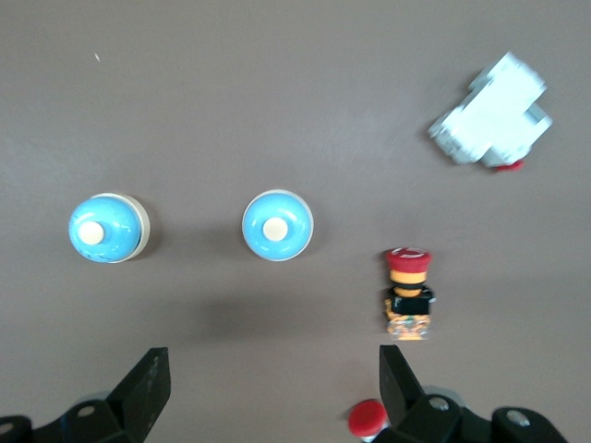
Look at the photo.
1. How wide does the round glossy blue bell near (278, 221) measure? In inches, please.
2.3 inches
2. I'd like the distance from the camera to the round glossy blue bell near (278, 221). In inches, please.
11.5 inches
